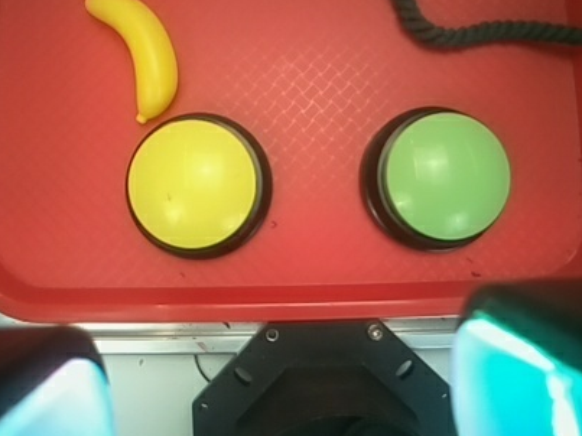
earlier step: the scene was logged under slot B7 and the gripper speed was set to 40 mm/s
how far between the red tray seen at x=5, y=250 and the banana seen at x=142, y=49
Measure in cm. 16.0 cm.
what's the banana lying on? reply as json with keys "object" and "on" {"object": "banana", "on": "red tray"}
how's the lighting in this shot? bright, with some glare
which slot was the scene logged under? slot B7
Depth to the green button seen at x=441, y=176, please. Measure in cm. 27.1 cm.
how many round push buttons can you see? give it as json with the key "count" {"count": 2}
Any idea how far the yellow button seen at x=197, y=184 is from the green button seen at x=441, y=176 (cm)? 13.9 cm.
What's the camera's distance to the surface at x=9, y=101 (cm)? 30.8 cm.
